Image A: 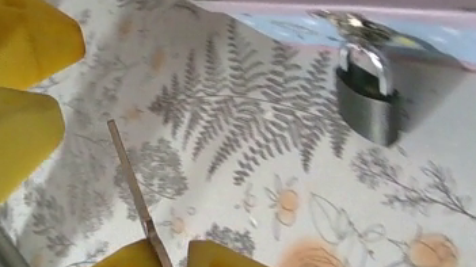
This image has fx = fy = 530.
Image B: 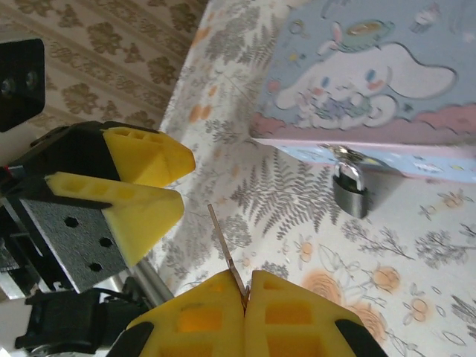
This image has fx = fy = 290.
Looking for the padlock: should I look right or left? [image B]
right
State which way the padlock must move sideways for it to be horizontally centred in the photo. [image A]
left
